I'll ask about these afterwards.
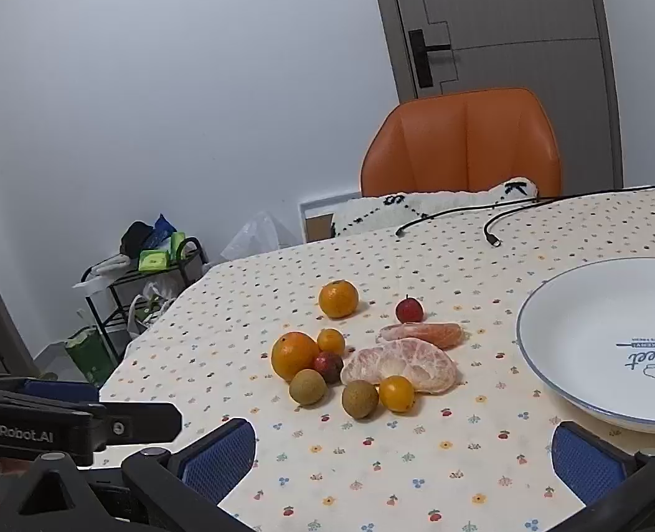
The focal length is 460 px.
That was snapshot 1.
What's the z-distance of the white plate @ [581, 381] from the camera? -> Maybe 27 cm.
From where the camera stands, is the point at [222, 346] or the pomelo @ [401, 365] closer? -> Looks like the pomelo @ [401, 365].
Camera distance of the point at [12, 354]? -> The depth is 243 cm.
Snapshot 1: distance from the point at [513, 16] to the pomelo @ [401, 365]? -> Approximately 172 cm.
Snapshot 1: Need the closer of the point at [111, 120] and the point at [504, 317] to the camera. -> The point at [504, 317] is nearer the lens.
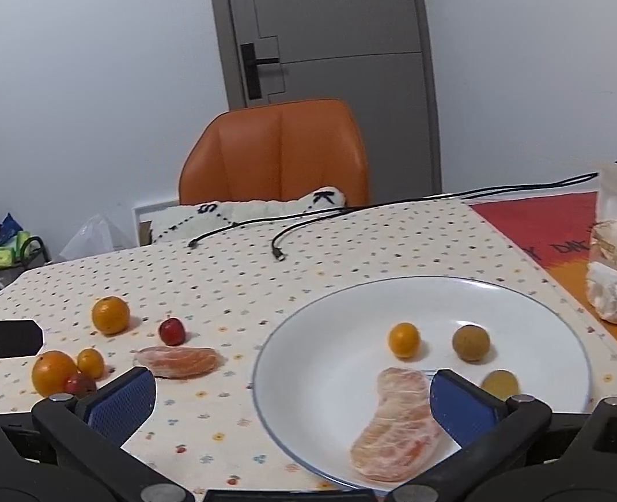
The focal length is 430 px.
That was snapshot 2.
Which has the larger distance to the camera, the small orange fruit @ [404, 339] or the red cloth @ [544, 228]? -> The red cloth is deeper.
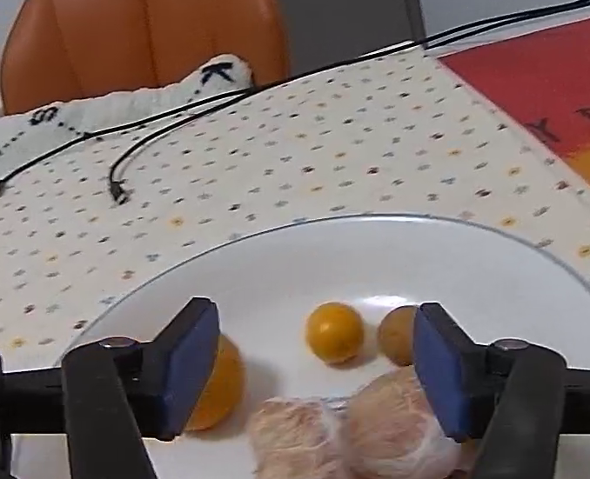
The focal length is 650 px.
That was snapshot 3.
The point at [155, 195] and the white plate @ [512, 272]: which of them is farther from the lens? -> The point at [155, 195] is the more distant one.
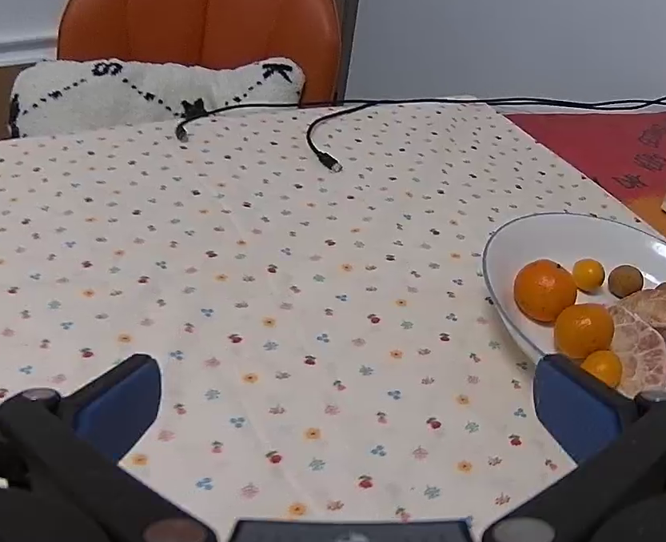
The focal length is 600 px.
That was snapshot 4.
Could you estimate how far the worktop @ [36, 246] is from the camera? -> About 39 cm.
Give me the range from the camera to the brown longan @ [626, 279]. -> 41 cm.
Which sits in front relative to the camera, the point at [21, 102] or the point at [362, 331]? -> The point at [362, 331] sits closer.
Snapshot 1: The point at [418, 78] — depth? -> The camera is 170 cm from the point at [418, 78].
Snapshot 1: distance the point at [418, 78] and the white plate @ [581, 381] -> That's roughly 165 cm.
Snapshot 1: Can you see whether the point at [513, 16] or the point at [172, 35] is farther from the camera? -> The farther one is the point at [172, 35].
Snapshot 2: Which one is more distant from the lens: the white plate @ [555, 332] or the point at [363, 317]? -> That's the point at [363, 317].
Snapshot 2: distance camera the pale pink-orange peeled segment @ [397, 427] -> Its depth is about 22 cm.
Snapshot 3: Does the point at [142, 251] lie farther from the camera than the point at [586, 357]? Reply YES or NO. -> YES
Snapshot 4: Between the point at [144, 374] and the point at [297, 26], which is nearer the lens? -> It's the point at [144, 374].
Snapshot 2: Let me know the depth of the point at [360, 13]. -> The depth is 162 cm.
